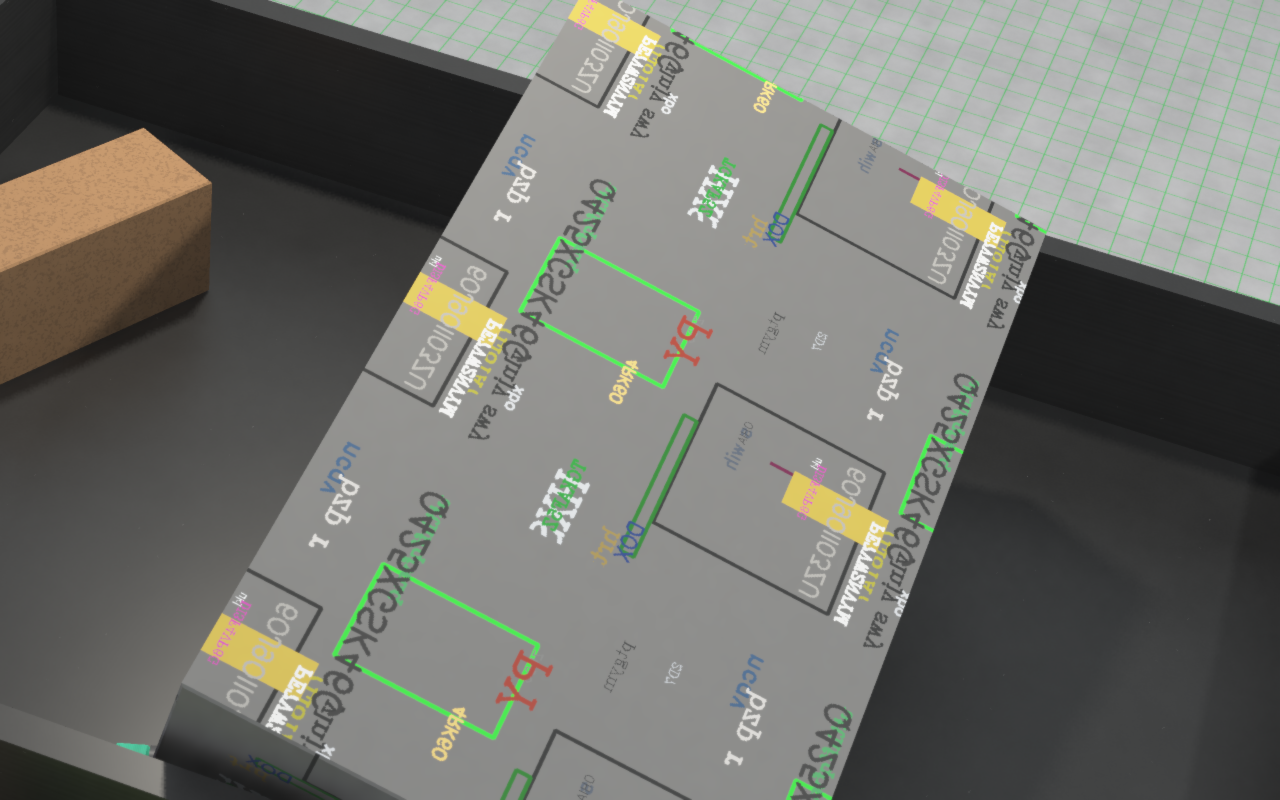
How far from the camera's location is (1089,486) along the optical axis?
0.988 meters

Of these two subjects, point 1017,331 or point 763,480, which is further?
point 1017,331

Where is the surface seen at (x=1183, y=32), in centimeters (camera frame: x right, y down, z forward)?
(54.5, -36.8, 248.9)

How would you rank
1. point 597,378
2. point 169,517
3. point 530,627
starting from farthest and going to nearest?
point 169,517
point 597,378
point 530,627

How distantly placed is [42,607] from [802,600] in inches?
10.64

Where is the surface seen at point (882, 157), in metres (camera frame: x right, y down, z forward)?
(0.088, -0.088, 0.897)

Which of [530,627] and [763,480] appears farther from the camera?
[763,480]

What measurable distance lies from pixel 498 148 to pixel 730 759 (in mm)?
228

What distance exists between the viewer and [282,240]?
1036 millimetres

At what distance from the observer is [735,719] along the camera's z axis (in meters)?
0.763

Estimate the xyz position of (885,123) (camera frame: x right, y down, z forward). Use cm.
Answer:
(22.7, -25.5, 229.4)

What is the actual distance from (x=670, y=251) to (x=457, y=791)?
21.5 cm

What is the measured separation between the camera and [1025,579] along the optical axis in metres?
0.943

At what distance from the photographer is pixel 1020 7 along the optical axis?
248.2cm

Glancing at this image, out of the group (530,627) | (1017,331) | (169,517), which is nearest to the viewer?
(530,627)

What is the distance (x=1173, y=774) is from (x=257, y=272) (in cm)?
41.6

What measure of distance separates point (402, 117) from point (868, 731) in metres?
0.339

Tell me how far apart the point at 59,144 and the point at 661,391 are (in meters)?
0.373

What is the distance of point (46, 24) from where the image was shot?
105.8 cm

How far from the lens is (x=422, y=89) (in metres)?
1.027

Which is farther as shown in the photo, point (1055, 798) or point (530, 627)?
point (1055, 798)

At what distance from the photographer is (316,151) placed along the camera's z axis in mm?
1065

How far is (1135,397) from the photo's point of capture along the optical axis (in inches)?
39.66
